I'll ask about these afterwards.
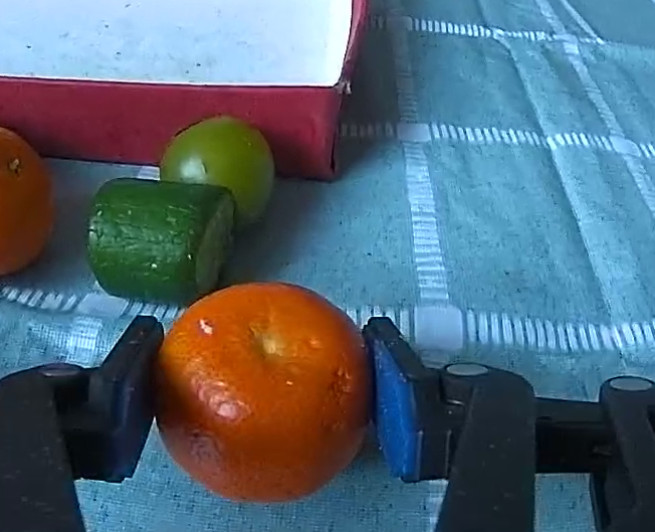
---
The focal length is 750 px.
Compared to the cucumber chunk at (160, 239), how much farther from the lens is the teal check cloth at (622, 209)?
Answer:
66 mm
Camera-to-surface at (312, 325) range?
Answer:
126 mm
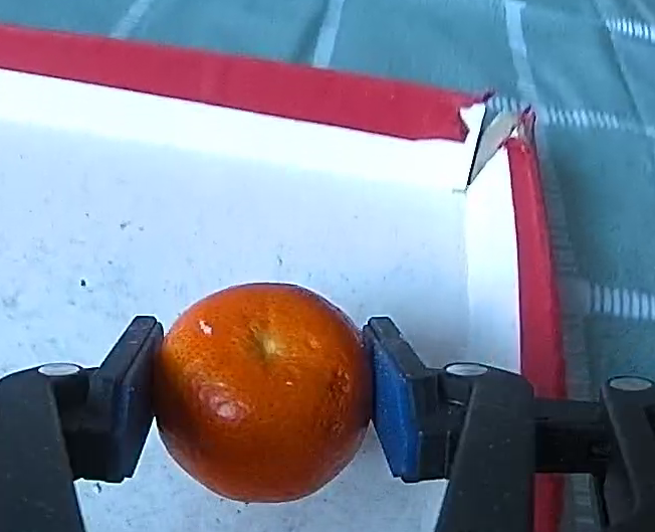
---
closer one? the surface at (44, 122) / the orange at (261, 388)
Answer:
the orange at (261, 388)
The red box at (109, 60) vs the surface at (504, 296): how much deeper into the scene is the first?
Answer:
37 mm
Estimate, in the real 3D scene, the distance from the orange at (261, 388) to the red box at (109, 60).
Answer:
160 mm
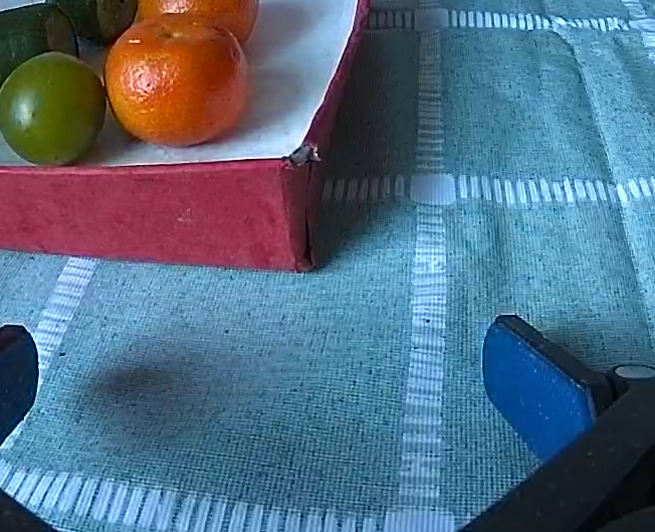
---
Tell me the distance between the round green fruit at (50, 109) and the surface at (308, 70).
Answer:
93 mm
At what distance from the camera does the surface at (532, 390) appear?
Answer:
119 mm
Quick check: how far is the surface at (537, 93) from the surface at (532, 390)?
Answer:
152 mm
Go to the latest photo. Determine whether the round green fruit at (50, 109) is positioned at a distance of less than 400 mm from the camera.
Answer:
yes
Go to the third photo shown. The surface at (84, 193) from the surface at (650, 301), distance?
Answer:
141 mm
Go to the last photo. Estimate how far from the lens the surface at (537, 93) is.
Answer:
244 mm
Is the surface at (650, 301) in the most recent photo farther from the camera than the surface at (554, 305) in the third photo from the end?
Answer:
no
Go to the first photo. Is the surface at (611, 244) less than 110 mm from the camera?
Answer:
no
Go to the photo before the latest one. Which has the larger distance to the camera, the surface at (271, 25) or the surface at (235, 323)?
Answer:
the surface at (271, 25)
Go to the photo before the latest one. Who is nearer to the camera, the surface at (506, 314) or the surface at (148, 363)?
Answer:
the surface at (148, 363)
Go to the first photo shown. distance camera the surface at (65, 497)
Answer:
67 mm
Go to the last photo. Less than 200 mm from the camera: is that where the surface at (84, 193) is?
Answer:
yes
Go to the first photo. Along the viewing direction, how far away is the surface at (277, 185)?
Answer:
251 mm
